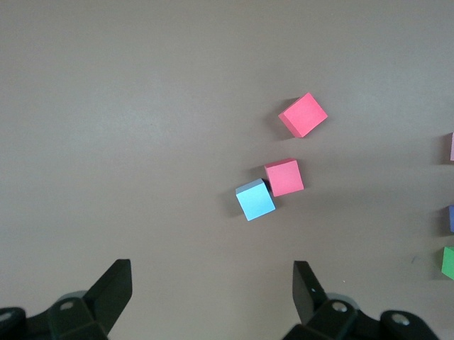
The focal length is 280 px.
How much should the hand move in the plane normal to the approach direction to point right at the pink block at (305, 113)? right by 15.3 cm, then up by 14.3 cm
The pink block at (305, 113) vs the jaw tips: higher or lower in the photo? higher
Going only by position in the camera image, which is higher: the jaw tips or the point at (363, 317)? the jaw tips
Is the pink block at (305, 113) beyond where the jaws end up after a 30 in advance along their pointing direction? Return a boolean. false
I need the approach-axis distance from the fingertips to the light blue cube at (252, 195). 37.3 cm
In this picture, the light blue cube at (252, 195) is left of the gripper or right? right
